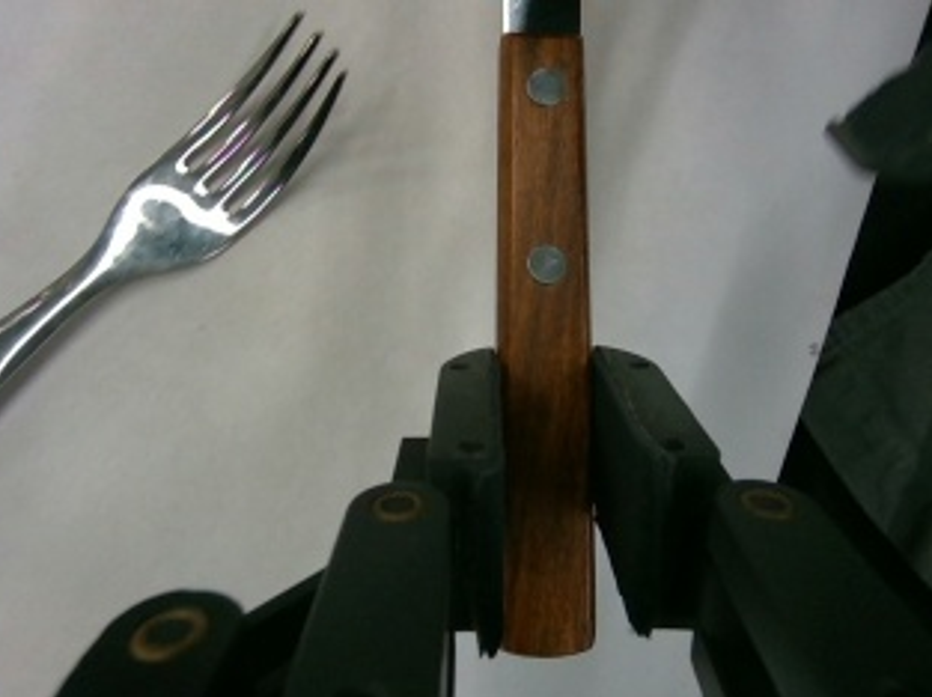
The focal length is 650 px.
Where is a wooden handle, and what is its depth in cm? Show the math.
Position in the image: (540, 260)
Opposite edges: (498, 346), (587, 344)
Apparent size = √((587 - 498)² + (346 - 344)²) = 89 px
Physical size ≈ 1.2 cm
Depth = focal length × physical size / apparent size = 650 × 1.2 / 89 = 8.8 cm
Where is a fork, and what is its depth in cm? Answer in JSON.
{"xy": [212, 186], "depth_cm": 14.4}
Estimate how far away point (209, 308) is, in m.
0.143
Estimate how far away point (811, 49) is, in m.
0.171
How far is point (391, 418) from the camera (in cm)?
14.9
